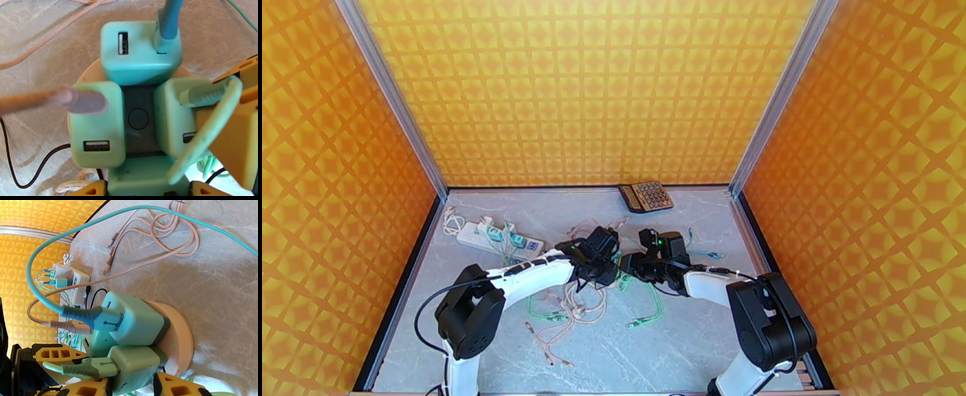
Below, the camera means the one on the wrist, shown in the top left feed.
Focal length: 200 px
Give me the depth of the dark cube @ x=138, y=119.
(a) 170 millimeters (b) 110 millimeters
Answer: (b)
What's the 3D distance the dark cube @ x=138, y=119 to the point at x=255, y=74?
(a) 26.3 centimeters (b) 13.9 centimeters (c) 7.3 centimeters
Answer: (c)
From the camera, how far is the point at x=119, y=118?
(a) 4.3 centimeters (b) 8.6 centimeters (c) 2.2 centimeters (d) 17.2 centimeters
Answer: (b)
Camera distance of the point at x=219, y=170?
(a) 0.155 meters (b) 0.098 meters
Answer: (a)
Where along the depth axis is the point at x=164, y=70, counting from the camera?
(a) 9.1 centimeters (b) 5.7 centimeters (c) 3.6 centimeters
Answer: (a)
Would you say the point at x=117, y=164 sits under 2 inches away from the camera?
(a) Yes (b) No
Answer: (b)
